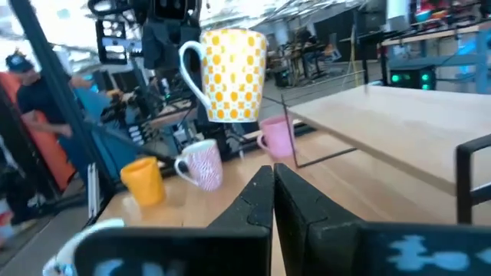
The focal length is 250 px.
Relative to the gripper, the mug at (231, 48) is on the left.
In the gripper's camera frame, the direction toward the mug at (231, 48) is up.
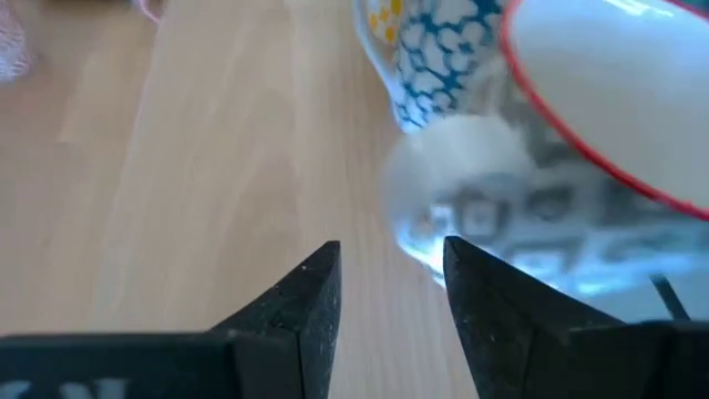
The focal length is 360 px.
Relative to the gripper, the mug at (447, 27) is on the right.
In the gripper's camera frame, the direction toward the mug at (447, 27) is up.
